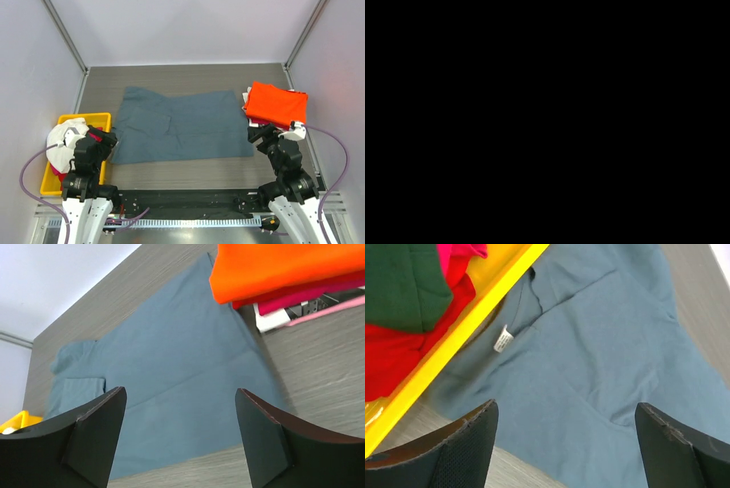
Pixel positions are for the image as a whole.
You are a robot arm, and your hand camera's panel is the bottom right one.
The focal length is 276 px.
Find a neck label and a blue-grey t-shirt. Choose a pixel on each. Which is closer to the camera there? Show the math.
Neck label: at (502, 338), depth ≈ 30.9 cm
Blue-grey t-shirt: at (623, 366), depth ≈ 42.5 cm
Depths: 30.9 < 42.5
Closer: neck label
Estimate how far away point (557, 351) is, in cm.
35.3
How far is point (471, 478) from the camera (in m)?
0.108
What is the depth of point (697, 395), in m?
0.549
